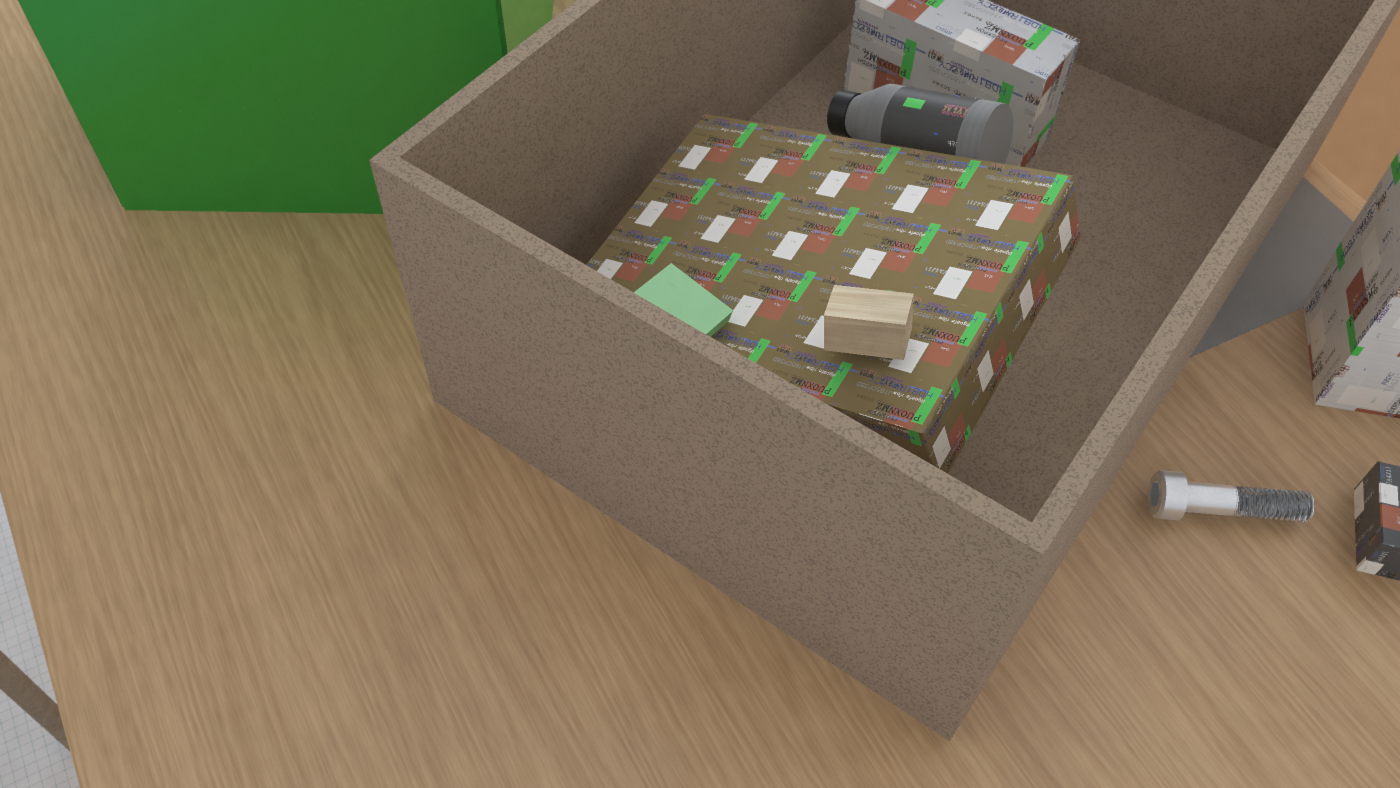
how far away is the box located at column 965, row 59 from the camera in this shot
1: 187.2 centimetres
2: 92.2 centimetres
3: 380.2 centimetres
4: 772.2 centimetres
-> 2
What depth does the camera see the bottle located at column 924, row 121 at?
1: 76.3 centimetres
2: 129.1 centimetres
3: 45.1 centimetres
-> 1
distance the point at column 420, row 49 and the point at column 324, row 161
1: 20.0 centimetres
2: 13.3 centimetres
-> 2
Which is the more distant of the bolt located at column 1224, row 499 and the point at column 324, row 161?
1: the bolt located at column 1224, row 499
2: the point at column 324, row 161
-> 2
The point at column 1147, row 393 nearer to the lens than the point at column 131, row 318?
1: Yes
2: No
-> 1
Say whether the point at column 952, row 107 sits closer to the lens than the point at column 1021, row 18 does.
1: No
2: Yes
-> 2
